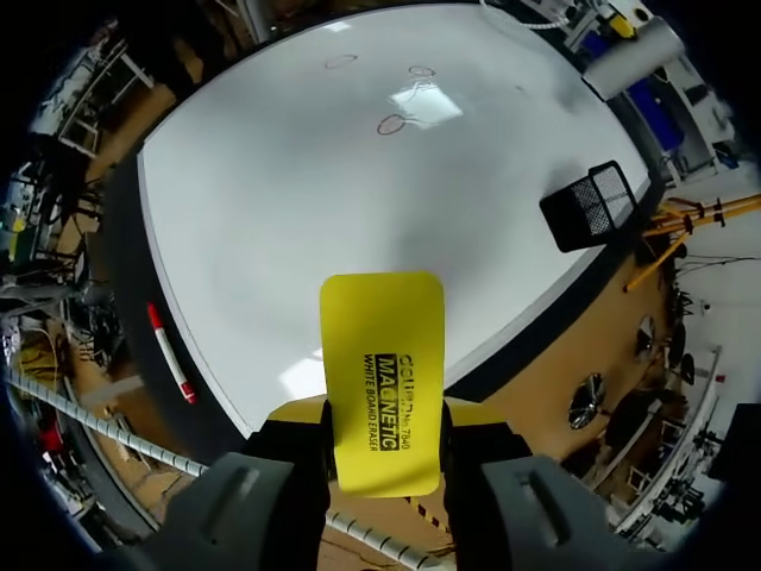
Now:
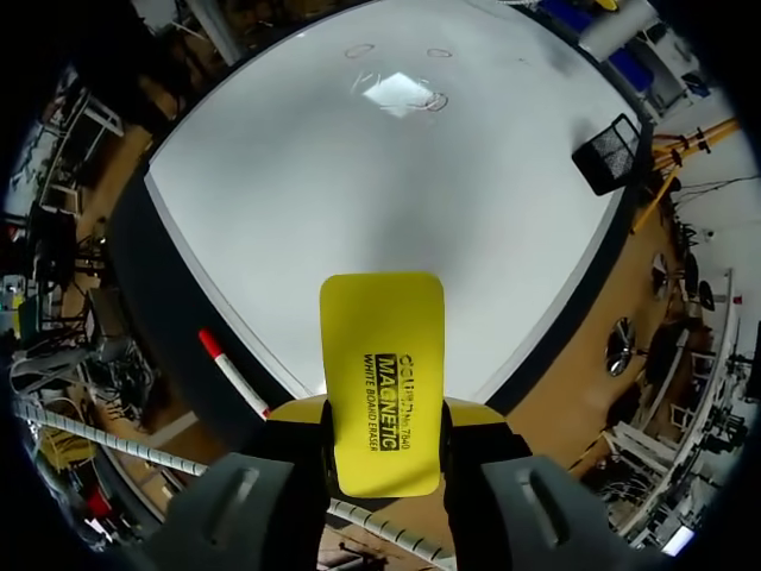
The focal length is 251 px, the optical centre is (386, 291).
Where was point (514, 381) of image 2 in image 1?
hidden
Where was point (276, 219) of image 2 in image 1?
[216, 226]
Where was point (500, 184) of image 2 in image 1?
[430, 224]
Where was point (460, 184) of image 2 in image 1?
[383, 219]
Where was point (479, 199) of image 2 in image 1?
[400, 237]
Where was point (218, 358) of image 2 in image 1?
[157, 332]
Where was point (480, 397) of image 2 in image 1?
hidden
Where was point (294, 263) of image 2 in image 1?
[220, 269]
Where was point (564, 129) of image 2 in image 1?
[542, 169]
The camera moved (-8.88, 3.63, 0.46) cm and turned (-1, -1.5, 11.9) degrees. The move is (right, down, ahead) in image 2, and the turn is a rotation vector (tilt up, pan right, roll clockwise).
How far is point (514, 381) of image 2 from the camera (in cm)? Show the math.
In image 1: hidden, so can't triangulate
Estimated depth ≈ 24.4 cm
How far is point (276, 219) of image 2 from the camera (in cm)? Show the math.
In image 1: (216, 226)
Lens distortion: too large to triangulate
Estimated depth ≈ 23.5 cm
